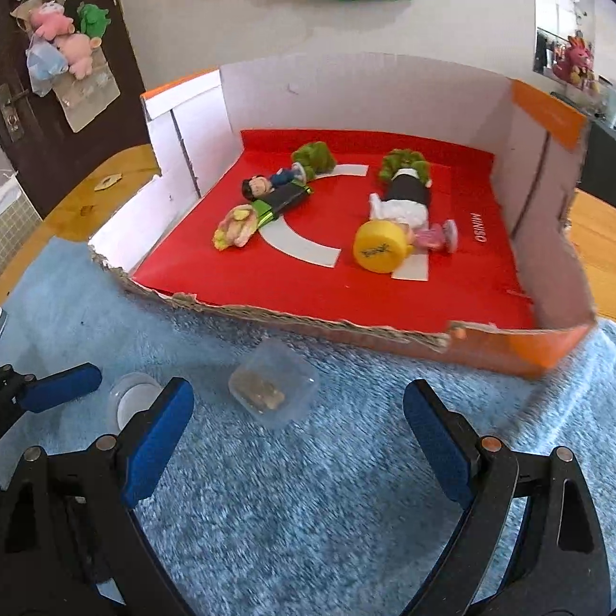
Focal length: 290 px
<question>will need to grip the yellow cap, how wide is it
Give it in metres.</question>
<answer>About 0.030 m.</answer>
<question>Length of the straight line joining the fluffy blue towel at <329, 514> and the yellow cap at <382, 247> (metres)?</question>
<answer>About 0.130 m.</answer>
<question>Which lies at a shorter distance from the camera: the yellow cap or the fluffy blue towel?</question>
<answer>The fluffy blue towel.</answer>
